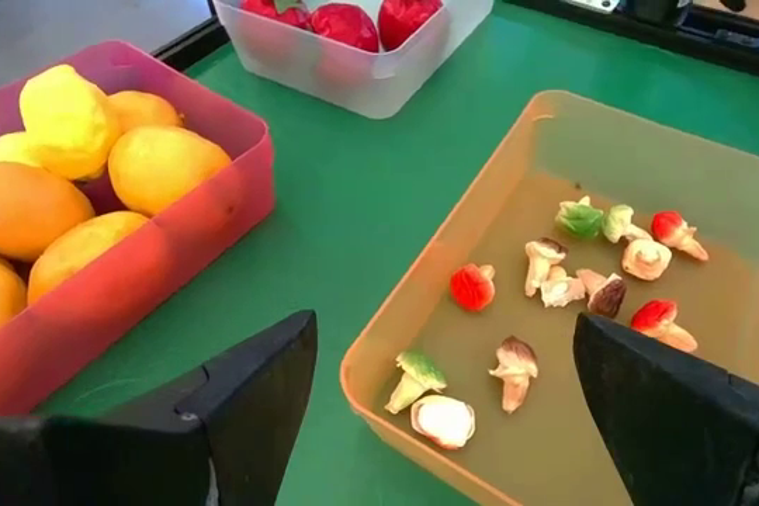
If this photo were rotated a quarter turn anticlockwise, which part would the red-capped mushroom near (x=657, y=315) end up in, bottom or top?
top

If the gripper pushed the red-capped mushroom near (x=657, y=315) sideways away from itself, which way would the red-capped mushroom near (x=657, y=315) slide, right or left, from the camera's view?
right

